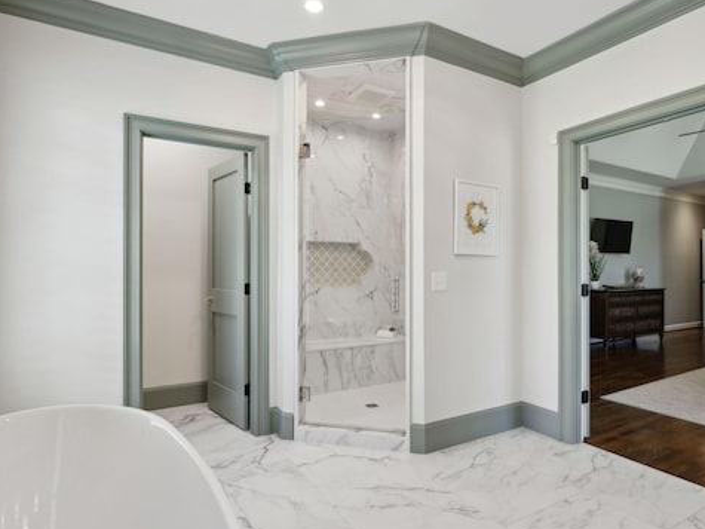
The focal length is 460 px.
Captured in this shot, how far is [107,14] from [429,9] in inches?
73.9

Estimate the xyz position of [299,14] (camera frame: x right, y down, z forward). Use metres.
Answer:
(-0.31, -1.49, 2.78)

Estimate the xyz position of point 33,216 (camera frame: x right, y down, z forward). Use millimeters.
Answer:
(-1740, -262, 2621)

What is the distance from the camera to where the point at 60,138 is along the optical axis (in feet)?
8.84

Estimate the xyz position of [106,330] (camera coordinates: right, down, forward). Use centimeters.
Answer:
(-144, 39, 278)

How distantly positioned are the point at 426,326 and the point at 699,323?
813 cm

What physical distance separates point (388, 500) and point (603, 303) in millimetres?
5062

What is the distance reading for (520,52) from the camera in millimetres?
3199

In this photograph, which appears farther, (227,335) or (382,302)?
(382,302)

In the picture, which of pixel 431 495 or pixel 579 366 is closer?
pixel 431 495

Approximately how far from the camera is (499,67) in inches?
127

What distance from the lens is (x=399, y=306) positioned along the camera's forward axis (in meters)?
5.13

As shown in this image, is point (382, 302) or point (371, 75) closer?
point (371, 75)

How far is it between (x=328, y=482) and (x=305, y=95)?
8.27 ft

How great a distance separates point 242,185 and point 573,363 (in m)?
2.60

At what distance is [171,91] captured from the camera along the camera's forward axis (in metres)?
3.00

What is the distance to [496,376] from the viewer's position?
3.22 metres

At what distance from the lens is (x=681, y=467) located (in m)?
2.62

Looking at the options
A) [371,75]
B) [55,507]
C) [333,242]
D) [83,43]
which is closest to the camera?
[55,507]

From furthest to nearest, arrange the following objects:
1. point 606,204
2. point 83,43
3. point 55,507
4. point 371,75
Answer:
point 606,204
point 371,75
point 83,43
point 55,507

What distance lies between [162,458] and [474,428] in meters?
2.13

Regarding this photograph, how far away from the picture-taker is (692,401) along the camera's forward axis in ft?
12.5

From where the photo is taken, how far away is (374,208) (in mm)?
5072
